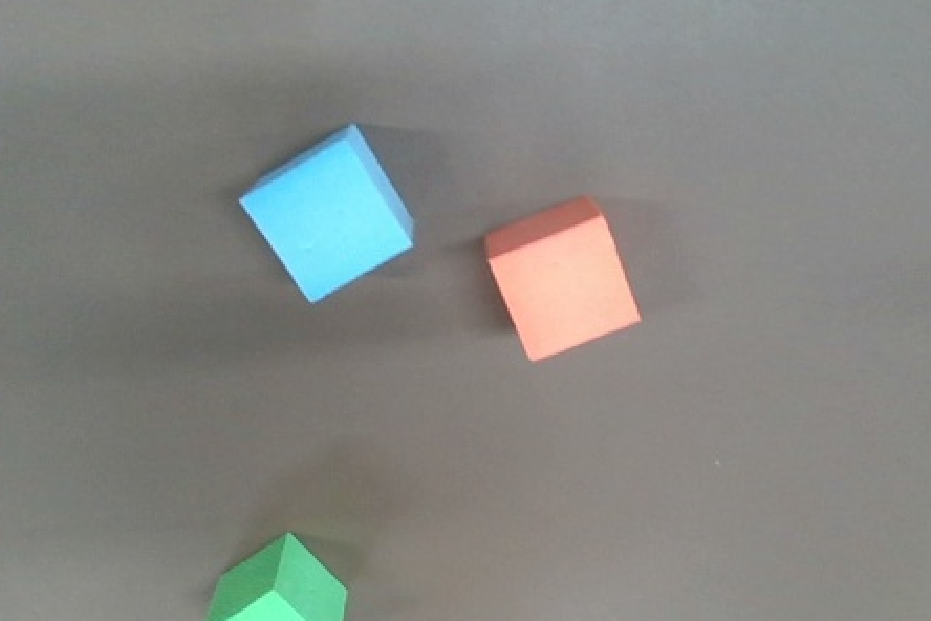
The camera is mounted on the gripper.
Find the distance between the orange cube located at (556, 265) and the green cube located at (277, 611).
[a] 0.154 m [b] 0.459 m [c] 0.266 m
[c]

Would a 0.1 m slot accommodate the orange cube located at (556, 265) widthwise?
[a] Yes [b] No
[a]

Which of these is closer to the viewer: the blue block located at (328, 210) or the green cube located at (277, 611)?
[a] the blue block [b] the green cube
[a]

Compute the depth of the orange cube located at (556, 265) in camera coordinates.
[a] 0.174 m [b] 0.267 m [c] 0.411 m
[c]

